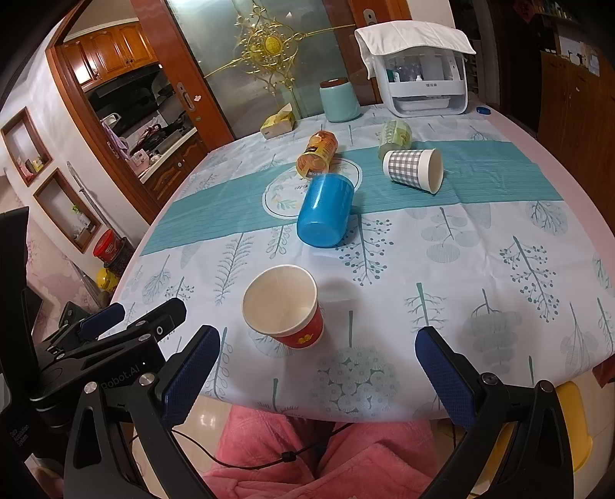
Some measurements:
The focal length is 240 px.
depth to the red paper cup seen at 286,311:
26cm
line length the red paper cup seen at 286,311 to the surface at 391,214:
22cm
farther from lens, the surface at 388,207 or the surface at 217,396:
the surface at 388,207
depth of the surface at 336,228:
31cm
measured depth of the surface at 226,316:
32cm
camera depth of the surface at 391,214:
35cm
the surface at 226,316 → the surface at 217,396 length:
12cm
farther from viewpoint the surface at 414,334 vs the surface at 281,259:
the surface at 281,259
